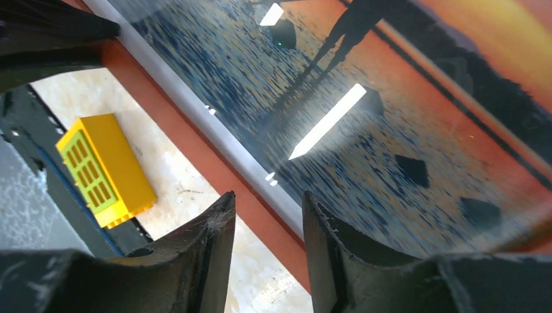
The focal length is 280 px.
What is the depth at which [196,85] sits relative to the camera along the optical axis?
0.20 metres

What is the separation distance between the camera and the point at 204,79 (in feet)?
0.64

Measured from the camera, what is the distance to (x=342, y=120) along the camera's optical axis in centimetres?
16.3

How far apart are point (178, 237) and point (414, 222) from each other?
5.25 inches

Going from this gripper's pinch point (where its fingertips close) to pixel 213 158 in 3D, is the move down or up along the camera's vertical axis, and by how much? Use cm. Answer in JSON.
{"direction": "up", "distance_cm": 2.0}

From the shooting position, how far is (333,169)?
0.17 metres

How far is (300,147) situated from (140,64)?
0.13m

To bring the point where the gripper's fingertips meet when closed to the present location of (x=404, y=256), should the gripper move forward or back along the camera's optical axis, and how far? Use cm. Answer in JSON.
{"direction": "back", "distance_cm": 7.6}

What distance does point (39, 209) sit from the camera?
1.366 feet

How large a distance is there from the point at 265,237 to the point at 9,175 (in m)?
0.48

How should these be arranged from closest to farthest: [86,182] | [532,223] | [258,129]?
[532,223] < [258,129] < [86,182]

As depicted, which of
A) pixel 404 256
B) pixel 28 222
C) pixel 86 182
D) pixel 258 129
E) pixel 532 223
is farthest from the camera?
pixel 28 222

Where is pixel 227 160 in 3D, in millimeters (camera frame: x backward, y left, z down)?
(-197, 34, 2)

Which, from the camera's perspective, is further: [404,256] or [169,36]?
[169,36]

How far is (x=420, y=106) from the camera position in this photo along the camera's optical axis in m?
0.14

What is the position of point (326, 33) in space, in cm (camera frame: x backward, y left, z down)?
(-15.2, -2.7, -6.8)

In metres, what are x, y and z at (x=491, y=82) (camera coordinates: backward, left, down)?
(-0.126, -0.098, -0.034)

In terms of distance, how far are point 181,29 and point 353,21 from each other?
0.12m

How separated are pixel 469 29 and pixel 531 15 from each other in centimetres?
2.1

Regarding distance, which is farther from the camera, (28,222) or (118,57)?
(28,222)

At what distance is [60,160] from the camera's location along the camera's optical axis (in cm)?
35.2

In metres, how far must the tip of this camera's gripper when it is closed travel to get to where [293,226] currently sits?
0.05

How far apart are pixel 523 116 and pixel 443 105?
0.03 meters

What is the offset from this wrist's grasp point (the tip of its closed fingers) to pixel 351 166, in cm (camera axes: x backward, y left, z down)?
(-1.9, -4.9, -1.6)

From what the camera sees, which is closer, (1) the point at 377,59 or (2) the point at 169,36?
(1) the point at 377,59

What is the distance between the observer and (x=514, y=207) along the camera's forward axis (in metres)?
0.14

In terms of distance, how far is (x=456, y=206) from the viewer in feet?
0.49
